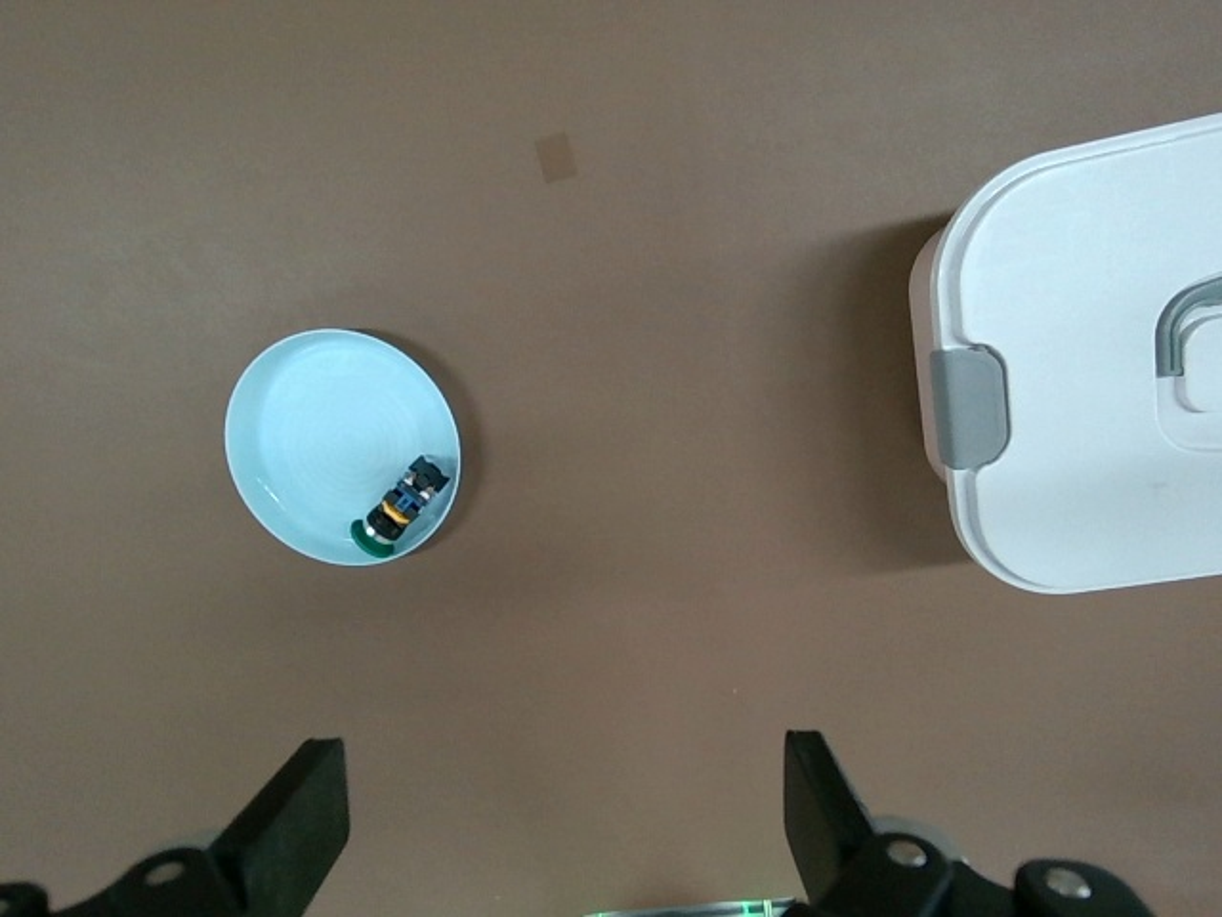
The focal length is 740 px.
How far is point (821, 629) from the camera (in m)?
0.587
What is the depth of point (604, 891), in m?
0.665
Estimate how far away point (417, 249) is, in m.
0.539
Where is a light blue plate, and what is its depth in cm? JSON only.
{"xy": [333, 409], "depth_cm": 57.3}
